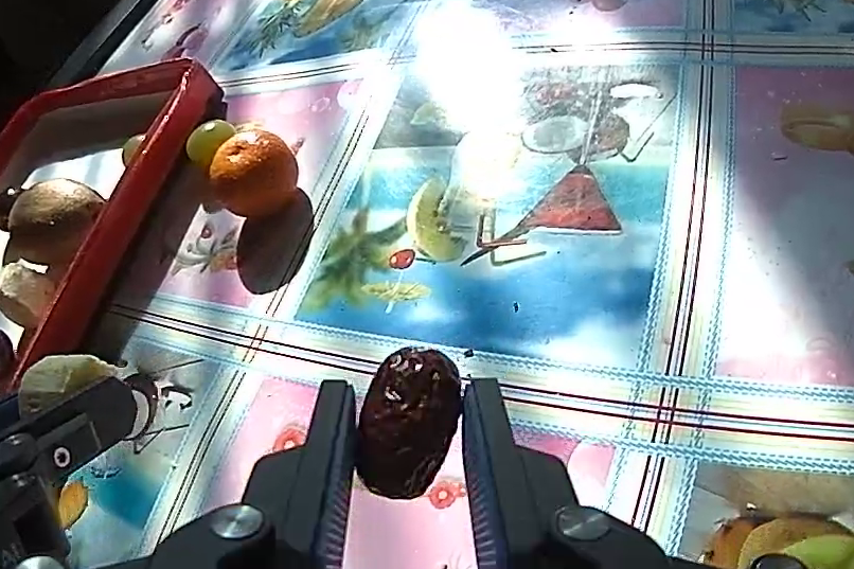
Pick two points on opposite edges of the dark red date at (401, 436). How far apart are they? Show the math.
True size ≈ 3.0 cm
Opposite edges: (377, 495), (437, 350)
Size in the image = √((437 − 377)² + (495 − 350)²) = 157 px
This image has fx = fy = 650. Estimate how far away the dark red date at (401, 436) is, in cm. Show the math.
Depth = focal length × true size ÷ size in the image = 650 × 3.0 ÷ 157 = 12.4 cm
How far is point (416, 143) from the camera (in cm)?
26.5
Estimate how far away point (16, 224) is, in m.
0.296
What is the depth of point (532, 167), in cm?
23.2
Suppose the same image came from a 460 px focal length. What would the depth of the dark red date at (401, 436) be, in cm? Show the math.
Depth = focal length × true size ÷ size in the image = 460 × 3.0 ÷ 157 = 8.8 cm
